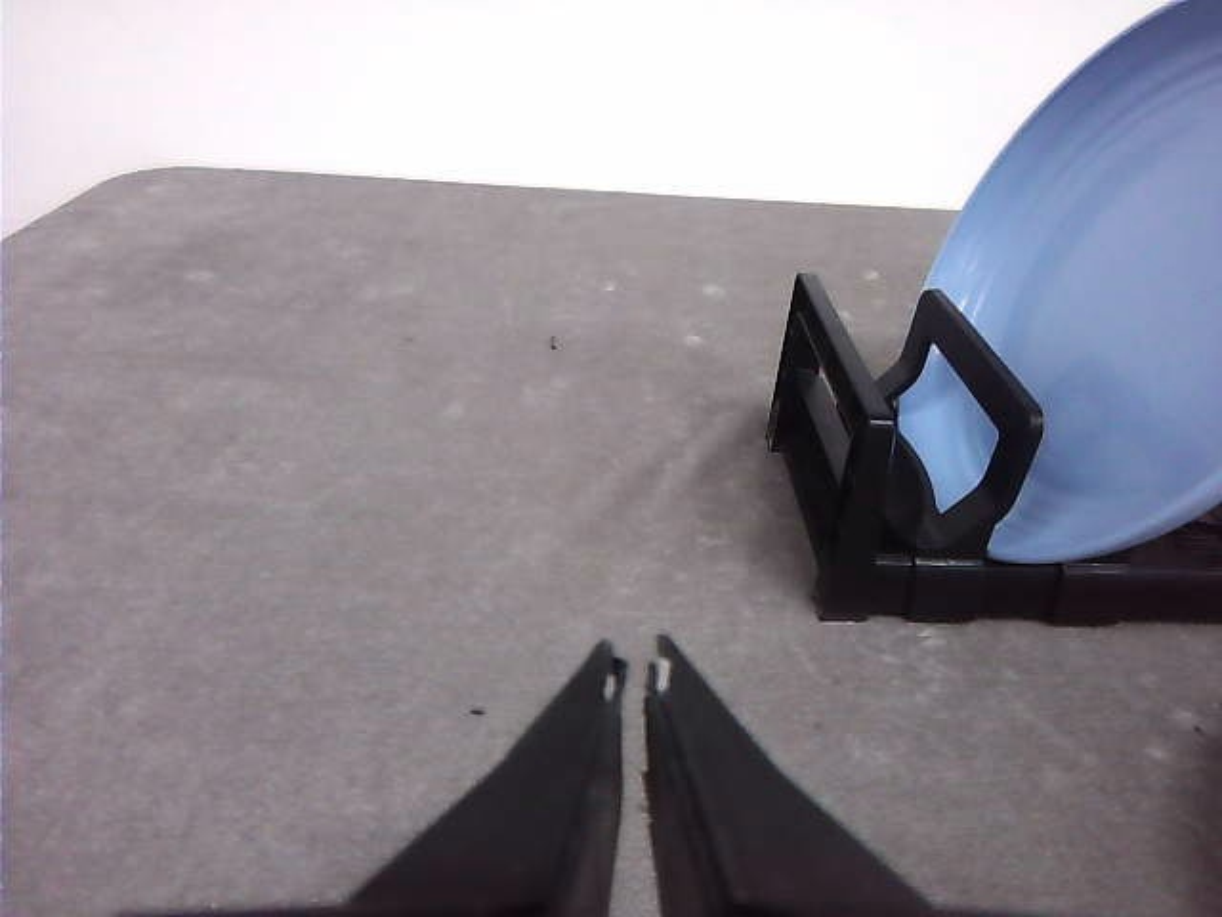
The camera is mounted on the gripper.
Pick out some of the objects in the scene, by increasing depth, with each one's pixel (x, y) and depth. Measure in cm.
- black dish rack: [879, 539], 28.3 cm
- light blue plate: [1087, 255], 33.2 cm

